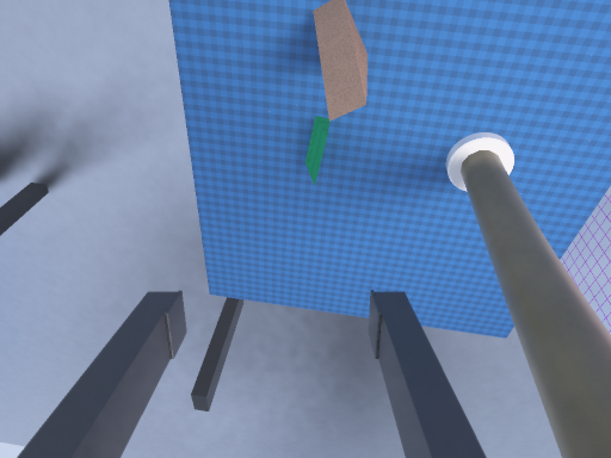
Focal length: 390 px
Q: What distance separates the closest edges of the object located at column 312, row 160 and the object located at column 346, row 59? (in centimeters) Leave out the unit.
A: 7
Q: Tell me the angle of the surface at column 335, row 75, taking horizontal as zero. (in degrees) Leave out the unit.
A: 65
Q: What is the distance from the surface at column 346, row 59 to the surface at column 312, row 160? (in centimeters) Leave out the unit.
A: 19
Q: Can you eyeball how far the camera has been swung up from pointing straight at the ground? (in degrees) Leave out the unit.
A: 40
